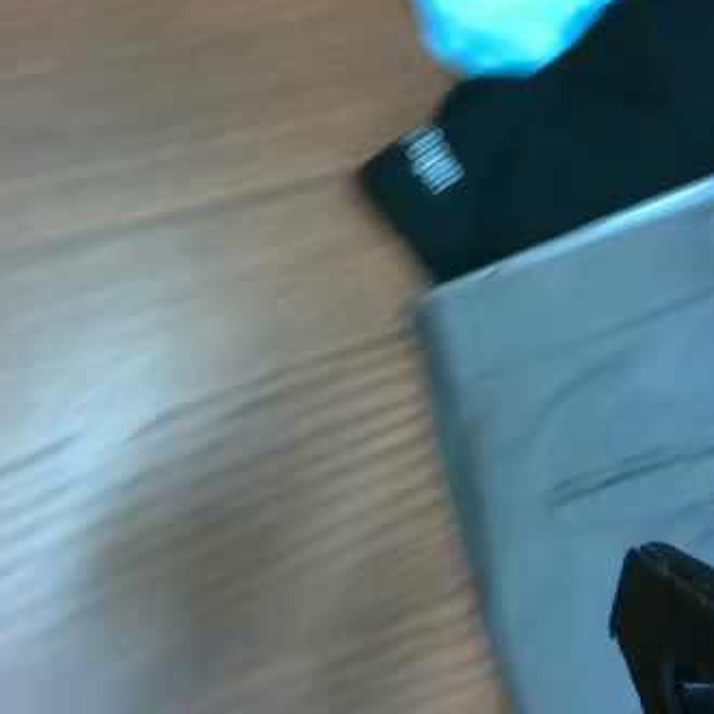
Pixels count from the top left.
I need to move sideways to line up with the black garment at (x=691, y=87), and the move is 19.1 centimeters right.
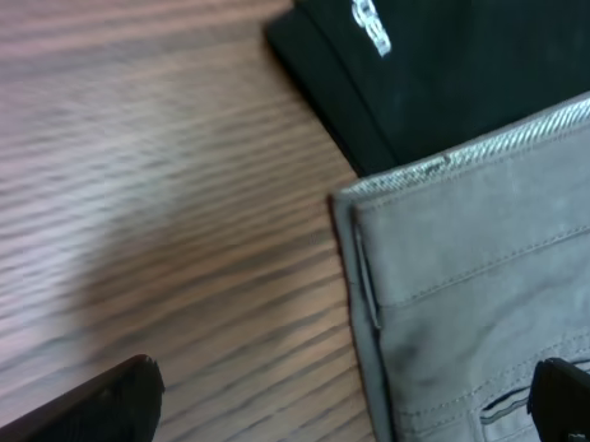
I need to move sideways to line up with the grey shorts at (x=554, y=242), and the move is 7.9 centimeters right.
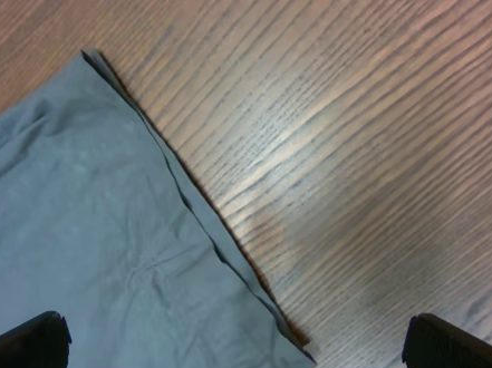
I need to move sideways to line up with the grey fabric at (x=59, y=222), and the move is 14.7 centimeters left.
